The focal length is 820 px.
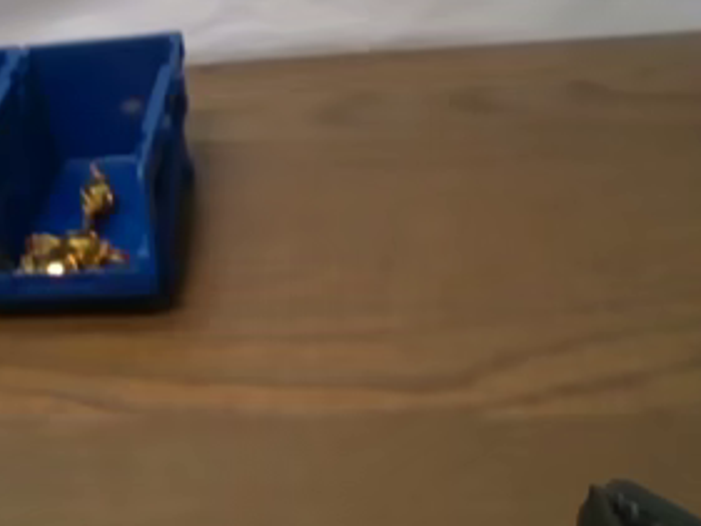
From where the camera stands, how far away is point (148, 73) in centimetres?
46.9

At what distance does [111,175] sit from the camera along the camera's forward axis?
486mm

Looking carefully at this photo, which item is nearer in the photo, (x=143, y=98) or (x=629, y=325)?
(x=629, y=325)

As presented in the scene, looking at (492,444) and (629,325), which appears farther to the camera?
(629,325)

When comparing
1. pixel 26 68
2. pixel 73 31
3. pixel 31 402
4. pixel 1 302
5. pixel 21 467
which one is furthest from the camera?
pixel 73 31

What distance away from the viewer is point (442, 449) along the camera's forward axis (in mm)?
335

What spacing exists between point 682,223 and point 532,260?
0.273 feet

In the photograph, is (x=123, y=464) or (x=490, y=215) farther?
(x=490, y=215)

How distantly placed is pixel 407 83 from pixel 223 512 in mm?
356

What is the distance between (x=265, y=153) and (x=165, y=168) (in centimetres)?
12.0

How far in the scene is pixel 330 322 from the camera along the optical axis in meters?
0.391

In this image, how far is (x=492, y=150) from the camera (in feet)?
1.663

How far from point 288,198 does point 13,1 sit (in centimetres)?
28.1

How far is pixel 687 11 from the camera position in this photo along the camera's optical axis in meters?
0.615

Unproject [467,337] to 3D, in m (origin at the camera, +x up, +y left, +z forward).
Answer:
(-0.033, -0.051, 0.384)

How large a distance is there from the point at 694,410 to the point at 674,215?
134 mm

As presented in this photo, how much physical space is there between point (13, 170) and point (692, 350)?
1.105 feet

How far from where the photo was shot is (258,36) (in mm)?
600

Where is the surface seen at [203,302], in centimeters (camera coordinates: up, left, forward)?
(-2.0, 7.4, 40.2)

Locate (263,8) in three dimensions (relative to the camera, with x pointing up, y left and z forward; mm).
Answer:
(185, 64, 587)

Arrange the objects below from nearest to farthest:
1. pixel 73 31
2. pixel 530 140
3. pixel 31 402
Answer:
1. pixel 31 402
2. pixel 530 140
3. pixel 73 31

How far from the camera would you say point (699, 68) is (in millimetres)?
582

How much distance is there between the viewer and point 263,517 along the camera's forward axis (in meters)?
0.309
